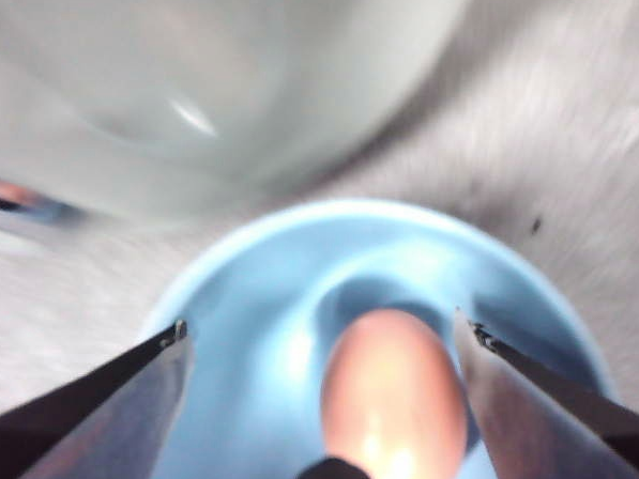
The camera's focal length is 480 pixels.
Of the point at 354,130 and the point at 240,262, the camera is closer to the point at 240,262.
Looking at the brown egg at 396,397 and the point at 9,221, what sits nearer the lens is the brown egg at 396,397.
The depth of the point at 325,110 is 15 cm.
The point at 271,64 has a depth from the camera of 16 cm.
Measured from the camera, the closer of the point at 192,165 and the point at 274,233 is the point at 274,233.
